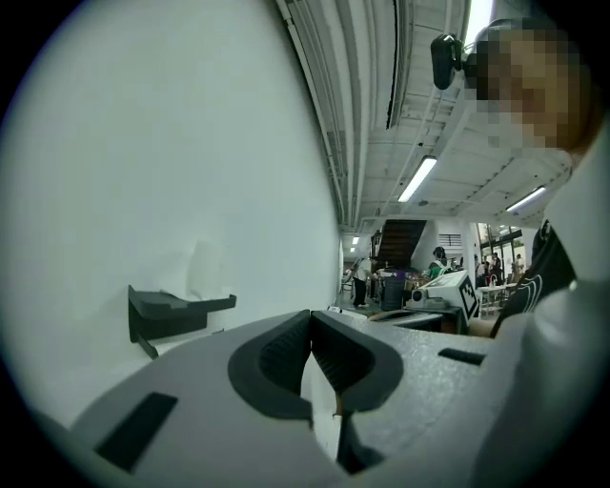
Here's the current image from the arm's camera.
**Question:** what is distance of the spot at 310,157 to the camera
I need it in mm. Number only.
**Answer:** 1112

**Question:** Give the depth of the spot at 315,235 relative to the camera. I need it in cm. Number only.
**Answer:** 134.5

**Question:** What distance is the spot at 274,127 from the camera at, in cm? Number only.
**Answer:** 52.5

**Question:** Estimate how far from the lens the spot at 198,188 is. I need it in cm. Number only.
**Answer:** 25.3

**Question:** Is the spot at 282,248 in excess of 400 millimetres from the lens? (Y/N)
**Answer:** Y.

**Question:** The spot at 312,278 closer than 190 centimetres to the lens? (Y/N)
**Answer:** Y.

